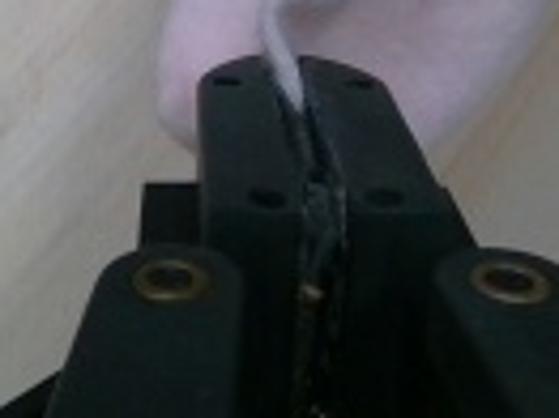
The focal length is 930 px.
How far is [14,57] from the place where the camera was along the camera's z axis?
168 millimetres

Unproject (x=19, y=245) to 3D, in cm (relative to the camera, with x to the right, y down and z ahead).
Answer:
(-4.5, 0.6, 15.9)

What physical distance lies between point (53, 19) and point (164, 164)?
36 mm

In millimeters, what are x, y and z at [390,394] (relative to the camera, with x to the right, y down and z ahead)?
(9, 16, 85)

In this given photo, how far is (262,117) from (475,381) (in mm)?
36

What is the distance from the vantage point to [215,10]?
12.4 centimetres

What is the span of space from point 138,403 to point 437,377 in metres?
0.029

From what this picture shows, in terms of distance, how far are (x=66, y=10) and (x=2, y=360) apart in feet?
0.214

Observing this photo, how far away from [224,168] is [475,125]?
0.093 meters

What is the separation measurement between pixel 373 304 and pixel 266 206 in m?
0.012

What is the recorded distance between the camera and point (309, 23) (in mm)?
112

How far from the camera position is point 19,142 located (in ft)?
0.537

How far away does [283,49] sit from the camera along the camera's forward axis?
104mm

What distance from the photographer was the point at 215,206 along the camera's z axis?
0.263 ft

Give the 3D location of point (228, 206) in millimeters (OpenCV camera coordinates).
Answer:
(-5, 0, 80)

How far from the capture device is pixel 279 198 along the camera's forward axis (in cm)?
8.3

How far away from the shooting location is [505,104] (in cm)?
17.0

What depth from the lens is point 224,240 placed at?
8.1cm
